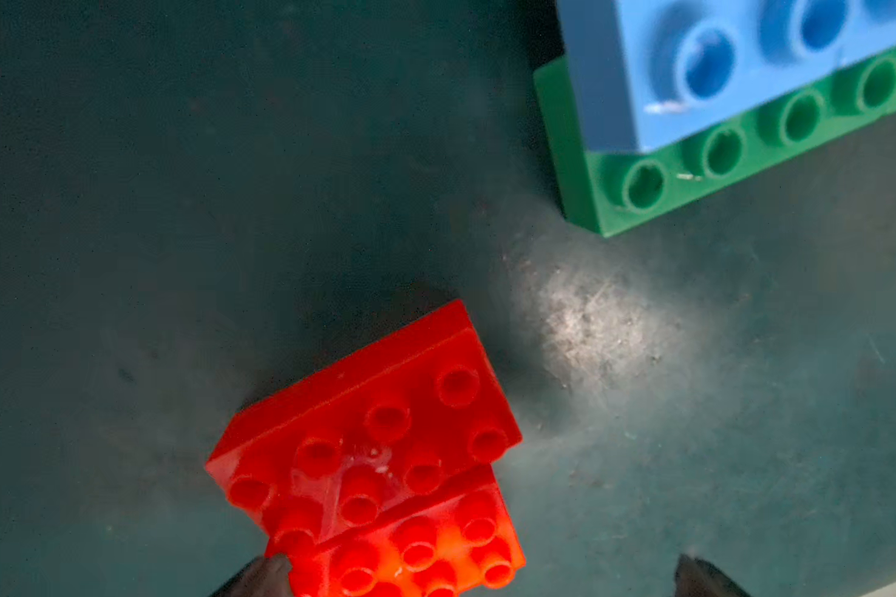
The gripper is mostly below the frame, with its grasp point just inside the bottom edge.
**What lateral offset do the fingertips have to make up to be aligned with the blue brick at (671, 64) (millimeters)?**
Right: 24 mm

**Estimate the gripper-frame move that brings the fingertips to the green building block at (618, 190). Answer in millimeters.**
Right: 25 mm, then up: 80 mm, then forward: 16 mm

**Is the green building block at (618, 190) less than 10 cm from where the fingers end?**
Yes

